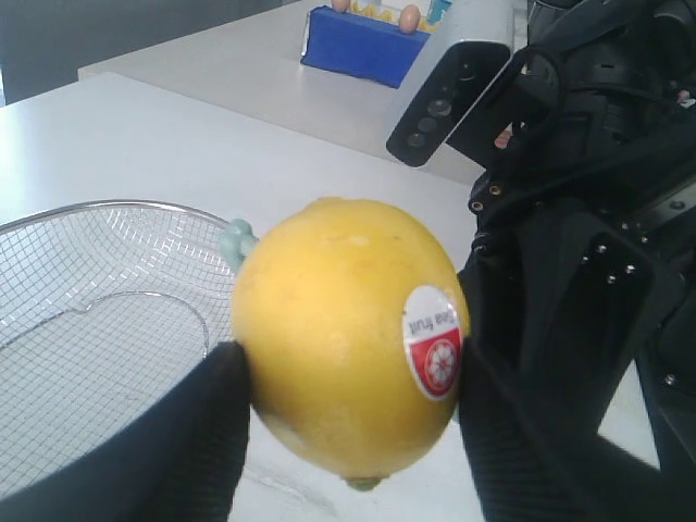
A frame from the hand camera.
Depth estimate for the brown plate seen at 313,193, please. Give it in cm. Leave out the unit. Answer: brown plate not found
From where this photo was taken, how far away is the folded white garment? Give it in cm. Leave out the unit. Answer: folded white garment not visible
How far back from the lens is the surface at 539,152? Give it in cm. Leave out the unit. Answer: 20.1
Point to a blue box. Answer: 363,45
Can you see a lemon? Answer: yes
What is the distance between the camera and the surface at 299,495? Give it in cm. Leave out the unit. Answer: 32.4
